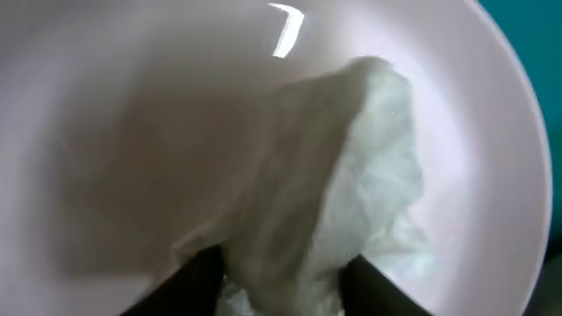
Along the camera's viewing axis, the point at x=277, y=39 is 0.08 m out.
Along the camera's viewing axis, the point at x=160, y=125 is 0.09 m out.
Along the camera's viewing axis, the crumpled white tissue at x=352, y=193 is 0.08 m out.
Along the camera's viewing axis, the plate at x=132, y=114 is 0.08 m out.
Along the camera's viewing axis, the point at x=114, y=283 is 0.10 m out.
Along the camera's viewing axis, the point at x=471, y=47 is 0.07 m out.
